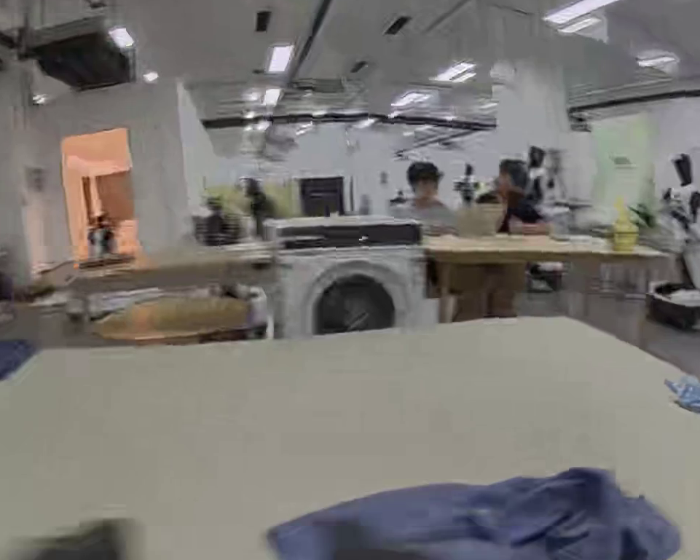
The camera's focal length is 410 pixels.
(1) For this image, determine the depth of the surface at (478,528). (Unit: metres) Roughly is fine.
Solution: Roughly 0.41 metres.
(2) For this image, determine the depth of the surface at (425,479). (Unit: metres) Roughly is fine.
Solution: Roughly 0.52 metres.
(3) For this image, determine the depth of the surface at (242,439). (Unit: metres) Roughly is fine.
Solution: Roughly 0.59 metres.
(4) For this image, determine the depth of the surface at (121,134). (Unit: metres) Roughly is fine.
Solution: Roughly 5.44 metres.
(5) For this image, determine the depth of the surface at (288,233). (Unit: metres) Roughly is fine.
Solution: Roughly 1.54 metres.
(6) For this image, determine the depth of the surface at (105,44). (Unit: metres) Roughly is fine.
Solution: Roughly 4.14 metres.
